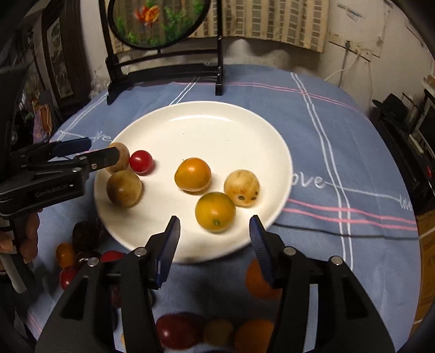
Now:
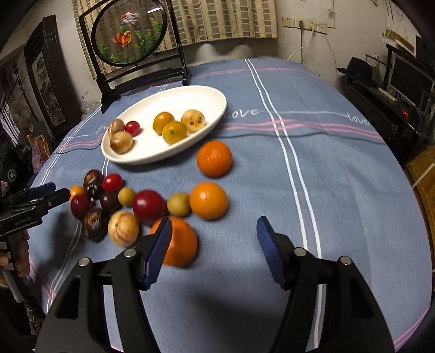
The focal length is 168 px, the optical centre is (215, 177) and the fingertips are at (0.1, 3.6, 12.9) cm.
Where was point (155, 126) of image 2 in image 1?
[179, 180]
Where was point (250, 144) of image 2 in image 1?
[311, 247]
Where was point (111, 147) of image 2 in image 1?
[109, 195]
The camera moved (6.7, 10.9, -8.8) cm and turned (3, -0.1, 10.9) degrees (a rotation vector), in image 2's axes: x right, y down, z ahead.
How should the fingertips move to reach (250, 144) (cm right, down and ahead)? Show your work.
In image 1: (311, 247)
Lens distortion: too large to triangulate
Depth ≈ 23.3 cm
Right of the camera ≈ 5.0 cm
Down from the camera ≈ -4.8 cm
Offset = (right, down, depth) - fingertips = (5.0, -4.8, 23.3) - (0.1, 3.6, 12.9) = (4.9, -8.4, 10.4) cm
Between the fingers? no
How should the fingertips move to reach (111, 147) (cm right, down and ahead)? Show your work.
In image 1: (109, 195)
Lens distortion: too large to triangulate
Depth ≈ 25.6 cm
Right of the camera ≈ -18.6 cm
Down from the camera ≈ -5.3 cm
Offset = (right, down, depth) - fingertips = (-18.6, -5.3, 25.6) - (0.1, 3.6, 12.9) = (-18.7, -8.9, 12.7) cm
Between the fingers? no
